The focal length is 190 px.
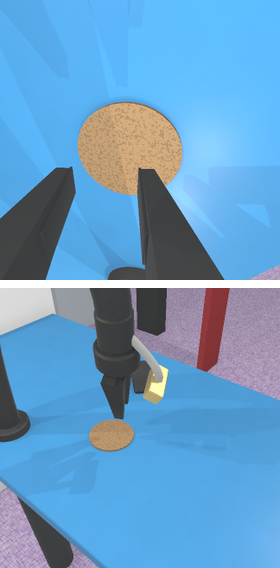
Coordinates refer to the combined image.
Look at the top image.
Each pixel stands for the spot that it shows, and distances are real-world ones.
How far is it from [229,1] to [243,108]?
0.068 meters

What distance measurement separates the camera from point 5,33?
0.468 ft

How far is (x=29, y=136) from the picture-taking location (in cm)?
18.2

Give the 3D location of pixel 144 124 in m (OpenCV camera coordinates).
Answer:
(0.003, -0.012, 0.159)

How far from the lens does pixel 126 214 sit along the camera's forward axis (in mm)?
214

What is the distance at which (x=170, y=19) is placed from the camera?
0.130m

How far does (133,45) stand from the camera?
0.454 ft

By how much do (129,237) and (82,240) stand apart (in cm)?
6.8

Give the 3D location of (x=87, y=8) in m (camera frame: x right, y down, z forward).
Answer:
(-0.036, -0.088, 0.131)

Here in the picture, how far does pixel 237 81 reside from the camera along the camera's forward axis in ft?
0.465

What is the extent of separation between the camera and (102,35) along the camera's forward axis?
0.450 ft

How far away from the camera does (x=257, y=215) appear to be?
19.3 cm

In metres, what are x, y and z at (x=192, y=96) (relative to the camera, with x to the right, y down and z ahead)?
(0.038, -0.032, 0.149)

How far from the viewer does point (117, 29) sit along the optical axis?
0.135 m
